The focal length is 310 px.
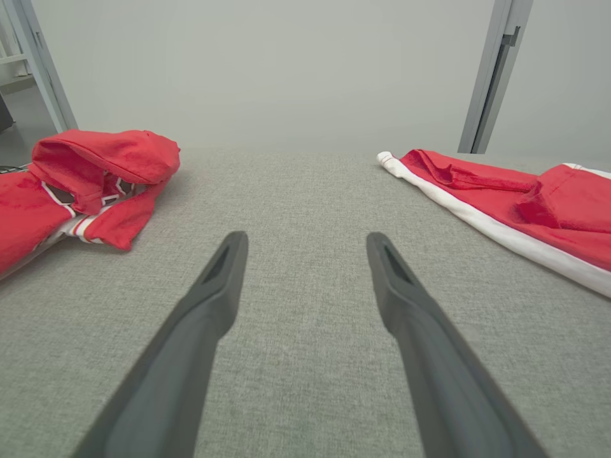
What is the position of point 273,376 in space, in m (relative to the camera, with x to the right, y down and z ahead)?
(-0.017, 0.081, 0.175)

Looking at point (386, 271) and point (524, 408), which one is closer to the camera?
point (386, 271)

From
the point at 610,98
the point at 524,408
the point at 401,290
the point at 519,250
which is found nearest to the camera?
the point at 401,290

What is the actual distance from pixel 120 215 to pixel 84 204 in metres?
0.027

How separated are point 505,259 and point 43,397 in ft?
1.014

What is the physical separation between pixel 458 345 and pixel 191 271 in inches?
8.18

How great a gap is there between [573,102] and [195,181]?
0.753m

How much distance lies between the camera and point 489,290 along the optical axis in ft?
0.677

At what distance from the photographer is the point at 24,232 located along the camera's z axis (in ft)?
0.772

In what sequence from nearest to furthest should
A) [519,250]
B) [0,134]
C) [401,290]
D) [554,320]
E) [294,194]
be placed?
[401,290], [554,320], [519,250], [294,194], [0,134]

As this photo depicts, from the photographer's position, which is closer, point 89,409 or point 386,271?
point 386,271

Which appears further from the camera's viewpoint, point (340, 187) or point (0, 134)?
point (0, 134)

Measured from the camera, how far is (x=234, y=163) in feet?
1.305

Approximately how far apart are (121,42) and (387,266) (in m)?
0.859

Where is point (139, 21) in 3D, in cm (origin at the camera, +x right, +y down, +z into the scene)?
(-35.8, -44.7, 65.5)

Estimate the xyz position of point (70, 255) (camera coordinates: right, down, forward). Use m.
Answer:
(-0.199, 0.022, 0.267)

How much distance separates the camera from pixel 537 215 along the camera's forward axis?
0.245 m

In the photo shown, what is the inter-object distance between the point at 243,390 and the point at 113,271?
148 millimetres

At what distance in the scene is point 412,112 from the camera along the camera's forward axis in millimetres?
669

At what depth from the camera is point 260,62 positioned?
2.176ft

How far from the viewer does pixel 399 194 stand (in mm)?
312

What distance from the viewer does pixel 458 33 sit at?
571 mm

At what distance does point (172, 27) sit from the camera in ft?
2.135
